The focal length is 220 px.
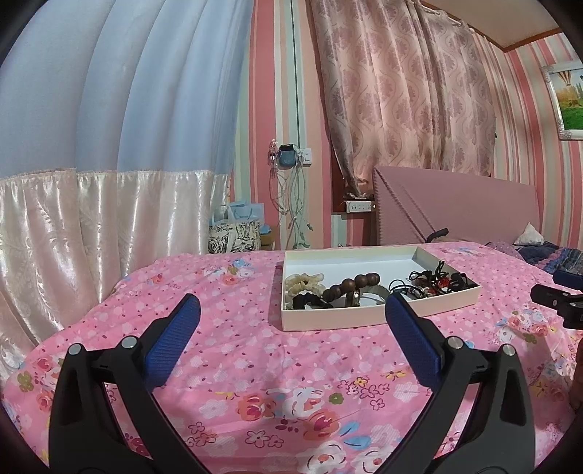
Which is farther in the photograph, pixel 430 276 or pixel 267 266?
pixel 267 266

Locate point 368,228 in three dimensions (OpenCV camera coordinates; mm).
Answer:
(453, -24, 1255)

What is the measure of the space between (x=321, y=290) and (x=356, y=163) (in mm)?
1021

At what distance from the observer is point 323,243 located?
1.264m

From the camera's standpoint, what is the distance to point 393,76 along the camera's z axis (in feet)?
3.285

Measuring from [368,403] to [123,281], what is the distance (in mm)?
478

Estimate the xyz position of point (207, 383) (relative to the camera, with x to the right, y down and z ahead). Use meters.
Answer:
(-0.084, 0.152, 0.179)

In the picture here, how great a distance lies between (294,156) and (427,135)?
84.2 cm

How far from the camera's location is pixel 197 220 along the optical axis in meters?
0.646

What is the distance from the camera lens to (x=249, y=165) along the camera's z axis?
1.169 metres

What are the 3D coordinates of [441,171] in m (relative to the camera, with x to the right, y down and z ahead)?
(0.950, -0.383, 1.150)

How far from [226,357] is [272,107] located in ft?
3.965

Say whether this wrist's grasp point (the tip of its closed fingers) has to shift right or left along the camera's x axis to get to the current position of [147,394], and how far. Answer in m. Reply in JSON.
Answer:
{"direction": "left", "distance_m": 0.040}

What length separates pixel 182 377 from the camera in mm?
179

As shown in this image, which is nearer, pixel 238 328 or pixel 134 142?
pixel 238 328

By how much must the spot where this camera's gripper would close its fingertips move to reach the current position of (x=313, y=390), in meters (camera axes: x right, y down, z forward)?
(0.021, 0.115, 0.044)

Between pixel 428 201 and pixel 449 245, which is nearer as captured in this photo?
pixel 449 245

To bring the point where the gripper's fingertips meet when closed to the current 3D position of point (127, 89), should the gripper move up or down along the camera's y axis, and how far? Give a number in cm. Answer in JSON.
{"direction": "up", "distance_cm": 31.9}

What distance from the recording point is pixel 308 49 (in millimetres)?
1017

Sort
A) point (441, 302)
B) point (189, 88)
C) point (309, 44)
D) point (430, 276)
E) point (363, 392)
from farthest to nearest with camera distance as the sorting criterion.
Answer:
point (309, 44)
point (189, 88)
point (430, 276)
point (441, 302)
point (363, 392)

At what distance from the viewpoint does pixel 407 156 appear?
115.4cm

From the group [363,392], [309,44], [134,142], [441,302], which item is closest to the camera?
[363,392]

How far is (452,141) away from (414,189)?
51.1 cm

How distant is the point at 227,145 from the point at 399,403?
1227mm

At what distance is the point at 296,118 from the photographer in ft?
3.660

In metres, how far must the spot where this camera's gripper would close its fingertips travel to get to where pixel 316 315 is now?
0.156

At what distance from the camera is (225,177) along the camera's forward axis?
3.782ft
